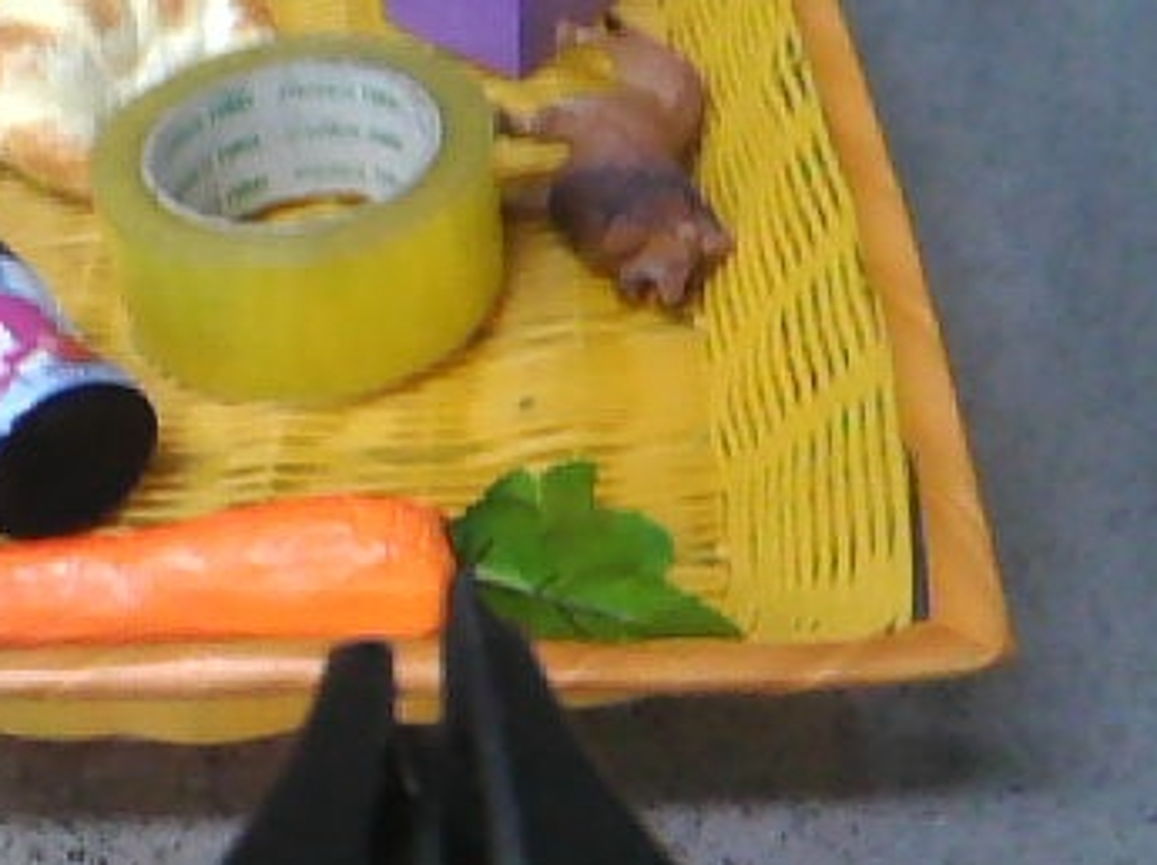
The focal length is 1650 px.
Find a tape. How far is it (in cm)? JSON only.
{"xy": [283, 179], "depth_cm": 49.6}
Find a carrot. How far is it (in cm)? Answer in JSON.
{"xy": [326, 564], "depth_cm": 35.0}
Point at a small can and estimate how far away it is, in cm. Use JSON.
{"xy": [45, 430], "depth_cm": 37.9}
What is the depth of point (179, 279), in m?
0.418
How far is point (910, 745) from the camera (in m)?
0.365
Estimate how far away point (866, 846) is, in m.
0.347
